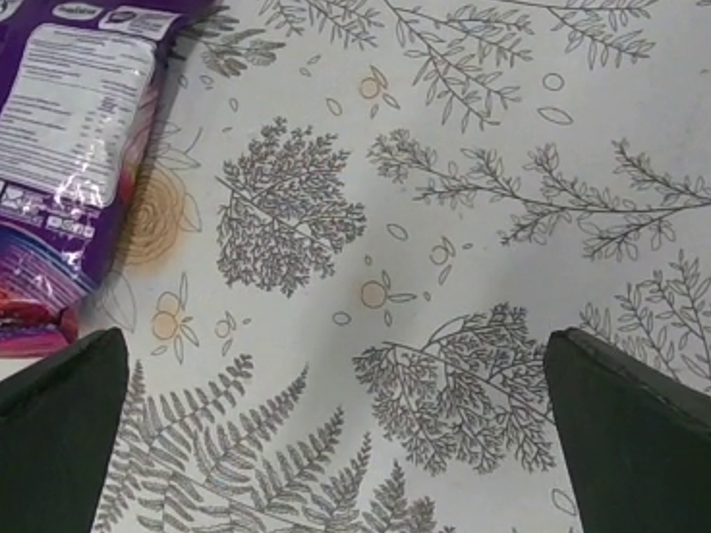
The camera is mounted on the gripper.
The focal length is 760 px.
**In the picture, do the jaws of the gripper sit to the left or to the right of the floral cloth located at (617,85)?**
Left.

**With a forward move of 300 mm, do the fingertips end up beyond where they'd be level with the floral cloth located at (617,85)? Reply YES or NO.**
YES.

